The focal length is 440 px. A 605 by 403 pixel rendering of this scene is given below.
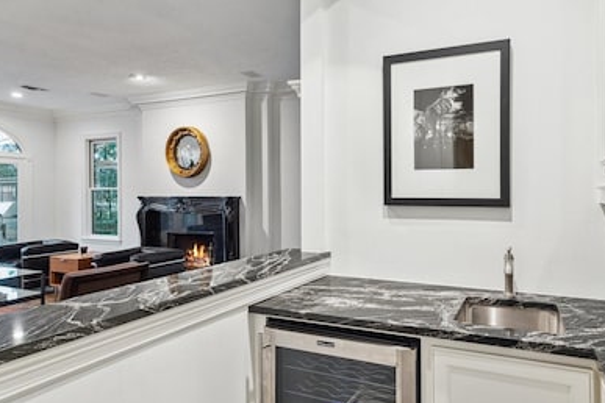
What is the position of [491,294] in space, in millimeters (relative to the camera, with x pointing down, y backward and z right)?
(416, -1907, 850)

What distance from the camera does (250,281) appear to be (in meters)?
1.77

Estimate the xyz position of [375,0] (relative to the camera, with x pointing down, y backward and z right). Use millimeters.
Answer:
(-1019, -2242, 383)

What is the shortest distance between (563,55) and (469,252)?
949 mm

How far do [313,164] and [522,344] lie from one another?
53.5 inches

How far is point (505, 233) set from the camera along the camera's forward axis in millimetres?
1943

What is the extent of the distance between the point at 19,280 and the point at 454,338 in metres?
4.62

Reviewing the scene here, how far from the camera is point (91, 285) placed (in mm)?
3156

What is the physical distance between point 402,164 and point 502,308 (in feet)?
2.62

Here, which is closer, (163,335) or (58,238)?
(163,335)

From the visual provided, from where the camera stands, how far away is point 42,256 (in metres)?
5.71

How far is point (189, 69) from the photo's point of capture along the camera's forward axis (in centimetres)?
535

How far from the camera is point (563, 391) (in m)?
1.27

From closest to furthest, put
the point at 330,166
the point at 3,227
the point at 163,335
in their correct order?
the point at 163,335, the point at 330,166, the point at 3,227

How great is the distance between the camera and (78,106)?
25.3 ft

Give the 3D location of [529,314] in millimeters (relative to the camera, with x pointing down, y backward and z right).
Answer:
(482, -1799, 967)

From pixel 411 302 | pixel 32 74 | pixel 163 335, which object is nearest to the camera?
pixel 163 335

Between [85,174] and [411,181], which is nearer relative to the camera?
[411,181]

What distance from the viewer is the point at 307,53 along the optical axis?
7.72 ft

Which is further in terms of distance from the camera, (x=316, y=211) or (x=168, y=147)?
(x=168, y=147)

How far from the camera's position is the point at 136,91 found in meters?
6.49

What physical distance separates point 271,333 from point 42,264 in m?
4.98

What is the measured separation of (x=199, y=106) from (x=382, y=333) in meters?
5.48
